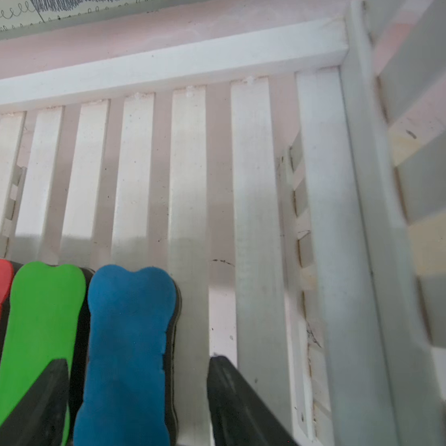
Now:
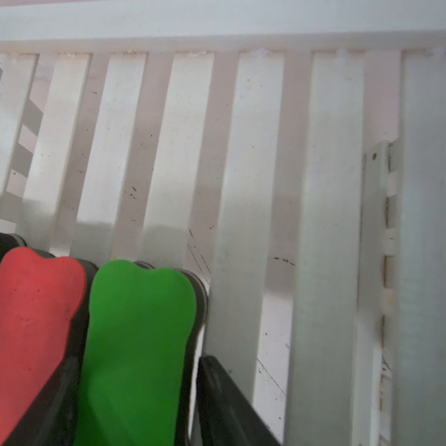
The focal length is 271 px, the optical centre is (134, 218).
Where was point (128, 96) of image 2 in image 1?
[51, 139]
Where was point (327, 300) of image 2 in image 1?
[188, 267]
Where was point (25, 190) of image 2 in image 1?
out of view
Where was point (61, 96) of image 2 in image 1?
[5, 145]
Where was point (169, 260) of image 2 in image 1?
[81, 255]
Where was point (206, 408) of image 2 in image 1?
on the gripper
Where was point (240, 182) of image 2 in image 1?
[129, 191]
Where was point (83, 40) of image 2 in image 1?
[17, 103]
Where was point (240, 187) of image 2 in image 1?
[129, 194]
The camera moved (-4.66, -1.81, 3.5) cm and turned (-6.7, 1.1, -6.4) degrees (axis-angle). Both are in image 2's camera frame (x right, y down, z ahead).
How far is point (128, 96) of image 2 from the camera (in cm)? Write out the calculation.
In image 1: (51, 139)
Lens distortion: small, but non-square pixels can throw off triangulation
Estimated depth ≈ 13.0 cm
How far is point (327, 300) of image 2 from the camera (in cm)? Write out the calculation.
In image 1: (188, 267)
Lens distortion: small, but non-square pixels can throw off triangulation
Estimated depth ≈ 9.6 cm
